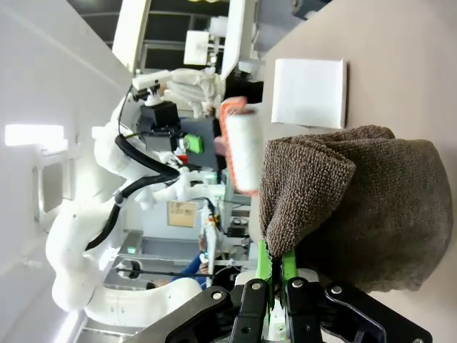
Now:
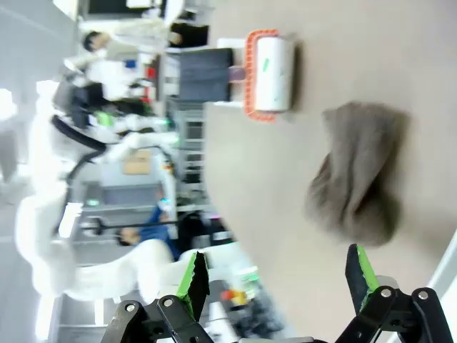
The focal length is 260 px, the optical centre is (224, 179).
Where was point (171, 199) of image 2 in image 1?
[211, 252]
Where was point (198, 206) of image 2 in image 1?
[237, 261]
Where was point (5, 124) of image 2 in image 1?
[53, 156]
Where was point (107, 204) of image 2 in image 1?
[145, 254]
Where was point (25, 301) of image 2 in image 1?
[44, 328]
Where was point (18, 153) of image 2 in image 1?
[65, 189]
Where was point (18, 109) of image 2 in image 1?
[69, 146]
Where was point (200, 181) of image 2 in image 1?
[243, 235]
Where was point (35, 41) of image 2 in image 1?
[91, 83]
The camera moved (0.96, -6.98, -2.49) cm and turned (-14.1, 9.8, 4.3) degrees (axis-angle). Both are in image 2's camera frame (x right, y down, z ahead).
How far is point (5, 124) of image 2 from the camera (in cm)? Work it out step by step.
In image 1: (53, 156)
Lens distortion: too large to triangulate
Depth by eye ≈ 199.7 cm
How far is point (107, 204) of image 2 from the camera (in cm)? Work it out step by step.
In image 1: (145, 254)
Lens distortion: too large to triangulate
Depth by eye ≈ 492.5 cm
